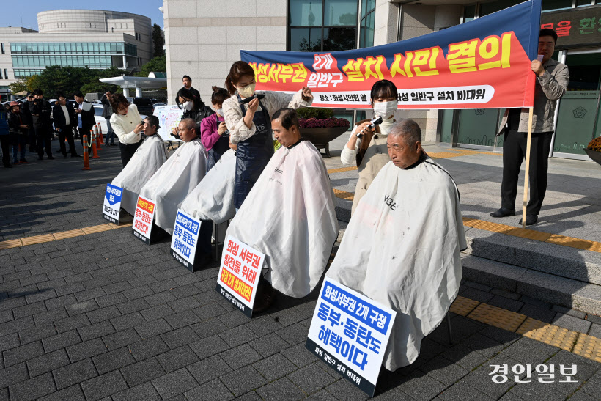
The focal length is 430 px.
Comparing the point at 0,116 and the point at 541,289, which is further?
the point at 0,116

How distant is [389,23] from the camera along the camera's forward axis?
527 inches

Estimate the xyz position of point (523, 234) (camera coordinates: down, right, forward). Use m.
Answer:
(0.37, 2.46, 4.70)

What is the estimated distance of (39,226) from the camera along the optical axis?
6438 millimetres

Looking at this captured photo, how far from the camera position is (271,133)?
4.51 meters

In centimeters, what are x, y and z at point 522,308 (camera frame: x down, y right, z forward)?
(95, 195, 373)

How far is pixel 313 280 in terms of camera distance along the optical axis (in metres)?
3.59

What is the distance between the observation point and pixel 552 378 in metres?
2.78

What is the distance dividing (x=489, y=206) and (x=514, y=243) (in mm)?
1803

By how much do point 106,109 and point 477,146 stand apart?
12422 millimetres

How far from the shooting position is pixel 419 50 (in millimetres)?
5359

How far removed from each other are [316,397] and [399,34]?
13.0 meters

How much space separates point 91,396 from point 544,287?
3.71 meters

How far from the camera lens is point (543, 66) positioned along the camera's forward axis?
4.77 metres

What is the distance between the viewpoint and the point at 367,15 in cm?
1661

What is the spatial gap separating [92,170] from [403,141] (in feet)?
36.1

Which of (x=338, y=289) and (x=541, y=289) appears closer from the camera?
(x=338, y=289)

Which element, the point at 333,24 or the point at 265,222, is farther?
the point at 333,24

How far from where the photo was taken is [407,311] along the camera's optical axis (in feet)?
8.75

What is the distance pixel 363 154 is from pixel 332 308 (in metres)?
1.38

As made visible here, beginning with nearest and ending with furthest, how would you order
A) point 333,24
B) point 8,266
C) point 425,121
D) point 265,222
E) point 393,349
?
1. point 393,349
2. point 265,222
3. point 8,266
4. point 425,121
5. point 333,24

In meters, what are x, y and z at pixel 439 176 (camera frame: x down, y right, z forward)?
(-0.15, 0.86, 2.65)

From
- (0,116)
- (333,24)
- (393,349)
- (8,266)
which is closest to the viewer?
(393,349)
